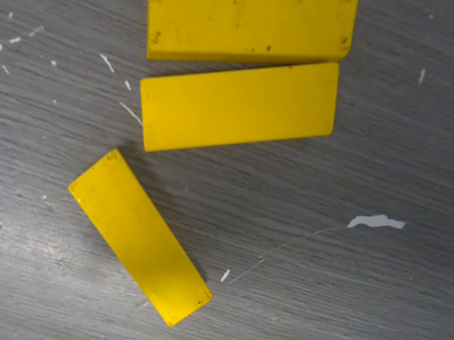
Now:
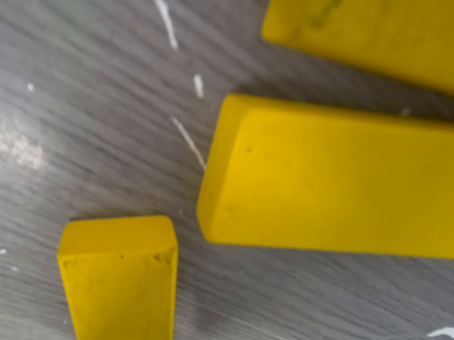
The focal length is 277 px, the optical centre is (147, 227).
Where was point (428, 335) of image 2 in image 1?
[348, 226]
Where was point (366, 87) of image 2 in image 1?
[205, 67]
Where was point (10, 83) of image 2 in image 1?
[46, 101]
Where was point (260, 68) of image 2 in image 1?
[152, 70]
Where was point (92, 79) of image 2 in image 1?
[80, 91]
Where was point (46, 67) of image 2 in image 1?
[61, 91]
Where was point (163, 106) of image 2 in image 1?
[114, 97]
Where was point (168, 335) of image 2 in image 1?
[140, 220]
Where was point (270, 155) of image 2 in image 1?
[159, 97]
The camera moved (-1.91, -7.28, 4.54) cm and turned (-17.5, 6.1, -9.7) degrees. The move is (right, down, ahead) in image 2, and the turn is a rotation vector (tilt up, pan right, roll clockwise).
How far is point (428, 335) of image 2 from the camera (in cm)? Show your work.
Same point in image 1: (348, 226)
Lens distortion: small, but non-square pixels can throw off triangulation
Depth by eye ≈ 11.4 cm
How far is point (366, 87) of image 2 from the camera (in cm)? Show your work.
Same point in image 1: (205, 67)
Lens distortion: small, but non-square pixels can throw off triangulation
Depth by eye ≈ 6.1 cm
